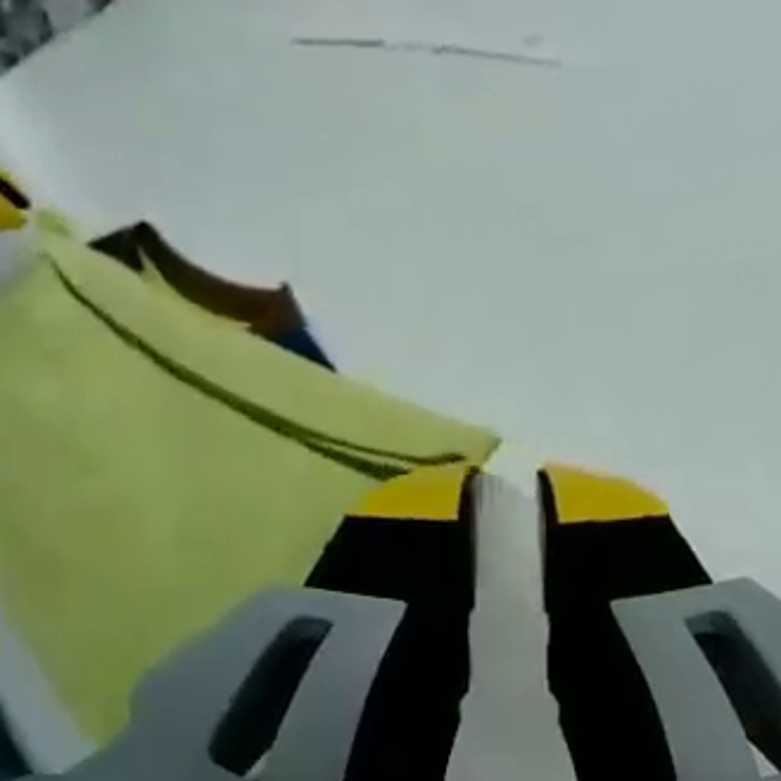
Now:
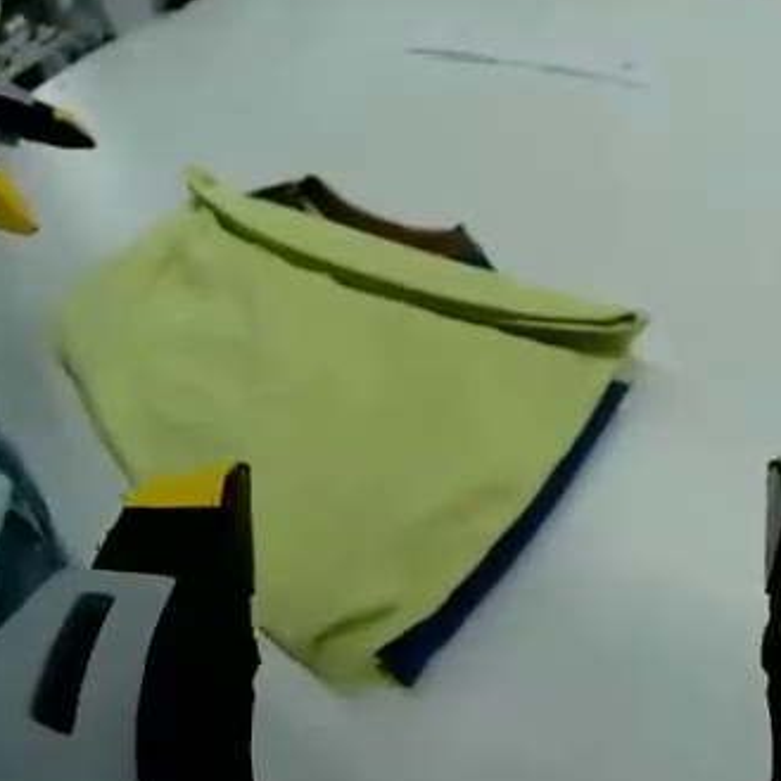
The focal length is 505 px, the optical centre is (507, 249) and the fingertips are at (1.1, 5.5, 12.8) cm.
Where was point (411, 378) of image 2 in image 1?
[211, 504]
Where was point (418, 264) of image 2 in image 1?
[226, 352]
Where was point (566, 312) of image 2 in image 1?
[356, 436]
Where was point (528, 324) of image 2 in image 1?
[322, 444]
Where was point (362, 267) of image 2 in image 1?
[171, 353]
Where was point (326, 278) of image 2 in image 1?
[147, 360]
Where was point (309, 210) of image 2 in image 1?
[143, 264]
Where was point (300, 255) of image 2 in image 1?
[122, 329]
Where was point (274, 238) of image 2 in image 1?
[101, 307]
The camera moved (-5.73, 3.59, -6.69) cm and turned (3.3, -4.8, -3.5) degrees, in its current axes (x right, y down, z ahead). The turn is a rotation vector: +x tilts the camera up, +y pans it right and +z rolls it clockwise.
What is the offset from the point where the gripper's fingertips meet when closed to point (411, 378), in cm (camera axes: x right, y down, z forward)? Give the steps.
Match in image 1: (211, 504)
Lens distortion: too large to triangulate
Estimated depth ≈ 21.1 cm
Right of the camera ≈ -4.1 cm
Down from the camera ≈ 5.6 cm
From the fingertips = (right, down, depth) − fingertips = (-4.1, 5.6, 21.1) − (1.1, 5.5, 12.8) = (-5.2, 0.1, 8.3) cm
Is that point where the fingertips would close? no
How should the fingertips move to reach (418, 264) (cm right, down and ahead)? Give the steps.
Match in image 1: (226, 352)
Lens distortion: too large to triangulate
Estimated depth ≈ 25.2 cm
Right of the camera = (x − centre x) × depth / focal length = (418 − 507) × 25.2 / 505 = -4.4 cm
Down from the camera = (y − centre y) × depth / focal length = (264 − 249) × 25.2 / 505 = 0.7 cm
From the fingertips = (right, down, depth) − fingertips = (-4.4, 0.7, 25.2) − (1.1, 5.5, 12.8) = (-5.5, -4.8, 12.4) cm
Is that point where the fingertips would close? no
